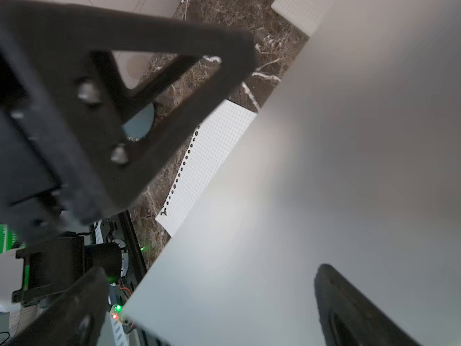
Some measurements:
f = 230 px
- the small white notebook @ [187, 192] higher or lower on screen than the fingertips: Higher.
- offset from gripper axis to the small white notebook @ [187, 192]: Left by 35mm, then down by 122mm.
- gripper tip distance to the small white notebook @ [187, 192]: 251mm.
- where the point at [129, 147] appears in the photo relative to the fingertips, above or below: Above.
